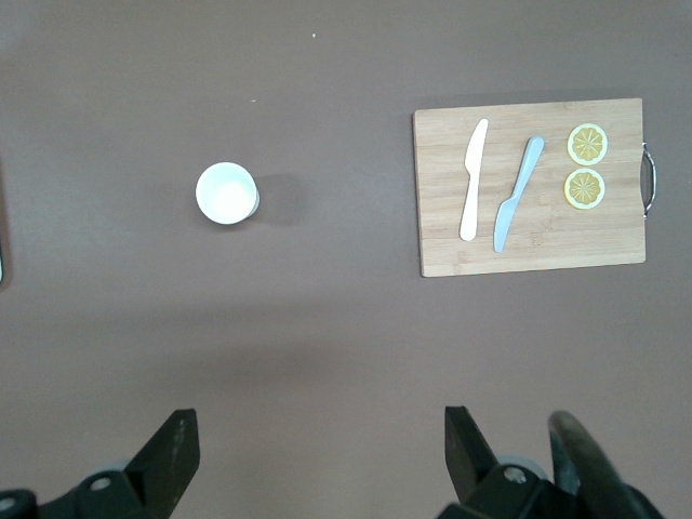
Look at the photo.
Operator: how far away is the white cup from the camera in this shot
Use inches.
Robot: 21.5 inches
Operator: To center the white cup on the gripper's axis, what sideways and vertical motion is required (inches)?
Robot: 5.6 inches to the left; 4.1 inches up
